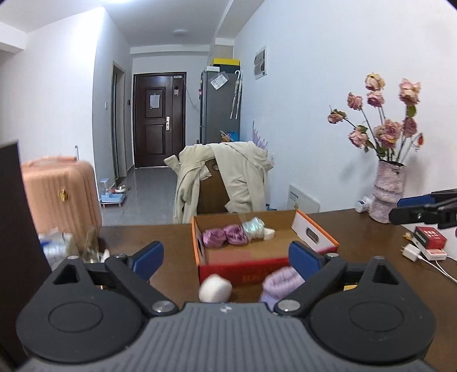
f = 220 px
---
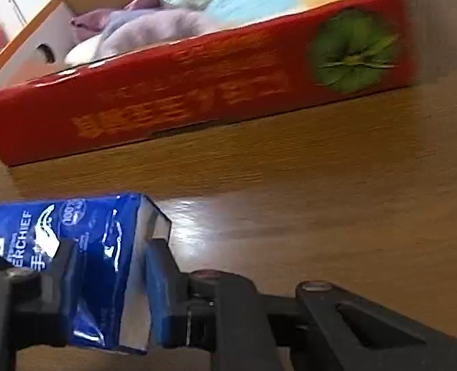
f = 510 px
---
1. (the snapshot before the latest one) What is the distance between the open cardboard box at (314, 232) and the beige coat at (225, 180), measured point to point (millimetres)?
700 mm
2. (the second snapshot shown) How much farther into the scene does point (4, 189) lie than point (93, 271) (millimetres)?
229 mm
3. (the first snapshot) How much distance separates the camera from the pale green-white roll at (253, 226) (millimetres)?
565 mm
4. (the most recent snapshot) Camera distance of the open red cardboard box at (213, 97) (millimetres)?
319 mm
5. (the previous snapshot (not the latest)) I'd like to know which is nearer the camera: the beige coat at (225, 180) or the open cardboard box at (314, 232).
The open cardboard box
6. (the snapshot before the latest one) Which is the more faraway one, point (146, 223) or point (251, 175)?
Point (146, 223)
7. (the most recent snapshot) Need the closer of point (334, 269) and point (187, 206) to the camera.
Point (334, 269)
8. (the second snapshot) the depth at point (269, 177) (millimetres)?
286 mm
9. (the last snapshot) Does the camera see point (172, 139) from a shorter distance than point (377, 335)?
No
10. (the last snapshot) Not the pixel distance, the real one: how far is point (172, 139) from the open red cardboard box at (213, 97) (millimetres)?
45 mm
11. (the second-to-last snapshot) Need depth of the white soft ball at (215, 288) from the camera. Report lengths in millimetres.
339 mm
